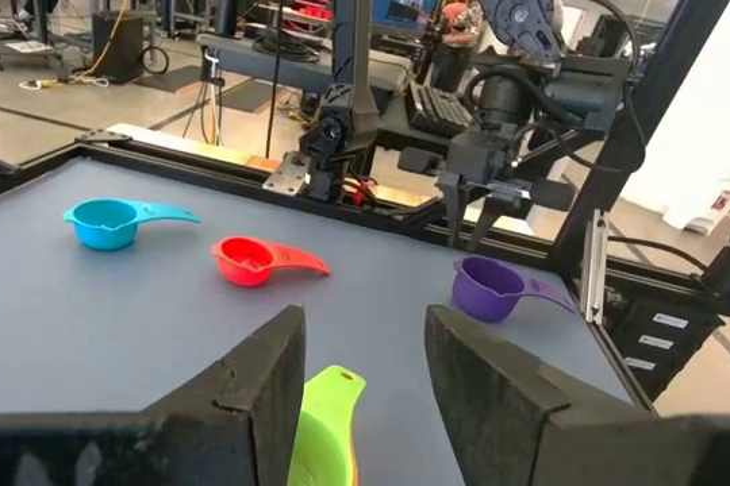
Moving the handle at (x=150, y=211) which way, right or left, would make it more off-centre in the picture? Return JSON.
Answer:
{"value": "left"}
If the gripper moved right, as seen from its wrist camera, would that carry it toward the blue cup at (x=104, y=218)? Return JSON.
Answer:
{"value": "no"}
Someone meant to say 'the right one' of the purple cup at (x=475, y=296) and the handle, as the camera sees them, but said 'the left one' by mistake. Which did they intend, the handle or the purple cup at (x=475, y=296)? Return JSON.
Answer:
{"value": "the purple cup"}
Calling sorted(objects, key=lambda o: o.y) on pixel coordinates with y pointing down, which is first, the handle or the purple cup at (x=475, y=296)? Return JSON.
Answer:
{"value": "the handle"}
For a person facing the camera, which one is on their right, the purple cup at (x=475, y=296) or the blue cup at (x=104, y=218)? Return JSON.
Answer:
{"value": "the blue cup"}
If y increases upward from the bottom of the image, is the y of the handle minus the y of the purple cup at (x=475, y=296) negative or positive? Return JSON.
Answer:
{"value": "positive"}
